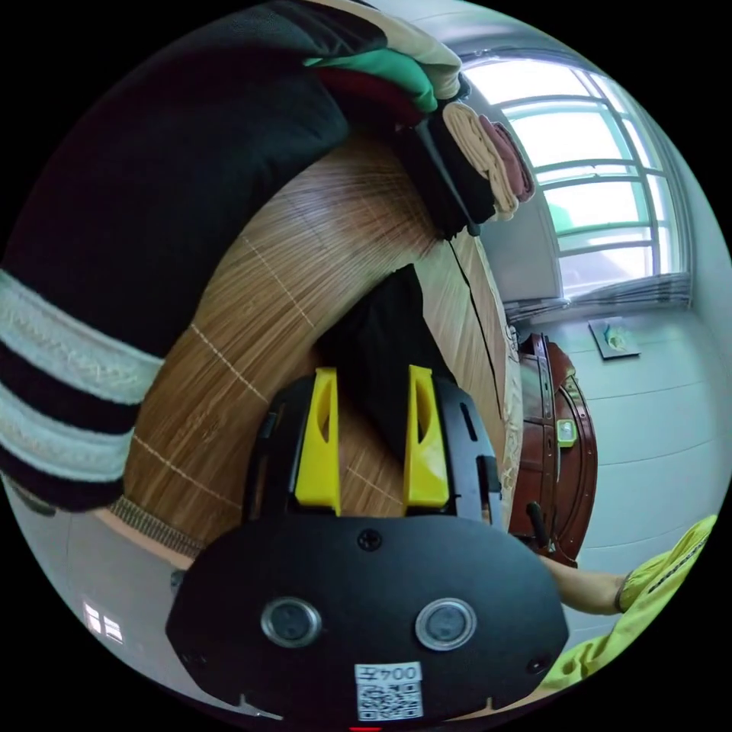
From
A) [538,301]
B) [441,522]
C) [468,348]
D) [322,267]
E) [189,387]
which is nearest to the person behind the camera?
[441,522]

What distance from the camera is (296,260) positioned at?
6.61 inches

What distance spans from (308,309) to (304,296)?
0.44 inches

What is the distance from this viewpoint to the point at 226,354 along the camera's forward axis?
12.2 centimetres

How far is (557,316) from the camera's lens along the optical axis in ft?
6.016

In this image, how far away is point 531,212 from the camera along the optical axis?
1193 millimetres

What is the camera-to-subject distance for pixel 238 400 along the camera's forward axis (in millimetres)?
126

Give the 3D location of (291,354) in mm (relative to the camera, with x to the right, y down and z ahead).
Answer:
(-60, -15, 160)

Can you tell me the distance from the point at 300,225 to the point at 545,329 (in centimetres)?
275.7

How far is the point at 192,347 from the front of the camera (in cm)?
10.5

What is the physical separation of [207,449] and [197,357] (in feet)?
0.188

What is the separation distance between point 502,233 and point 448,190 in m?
1.706

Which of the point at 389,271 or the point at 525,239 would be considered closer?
the point at 389,271

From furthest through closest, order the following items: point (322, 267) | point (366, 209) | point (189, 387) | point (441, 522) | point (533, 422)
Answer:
point (533, 422) > point (366, 209) > point (322, 267) > point (189, 387) > point (441, 522)

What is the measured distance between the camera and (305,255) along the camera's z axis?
176mm

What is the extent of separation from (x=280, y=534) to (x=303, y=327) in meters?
0.152

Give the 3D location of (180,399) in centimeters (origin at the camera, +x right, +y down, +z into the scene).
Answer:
(-11.1, 1.6, 9.7)

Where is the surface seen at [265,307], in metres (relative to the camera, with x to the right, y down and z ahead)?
(-0.077, -0.049, 0.146)

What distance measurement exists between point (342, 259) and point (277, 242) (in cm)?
7.8

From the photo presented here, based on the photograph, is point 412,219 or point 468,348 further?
point 468,348

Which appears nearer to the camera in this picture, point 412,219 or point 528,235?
point 412,219

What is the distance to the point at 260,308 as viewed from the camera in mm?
142

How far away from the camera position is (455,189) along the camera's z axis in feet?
1.268
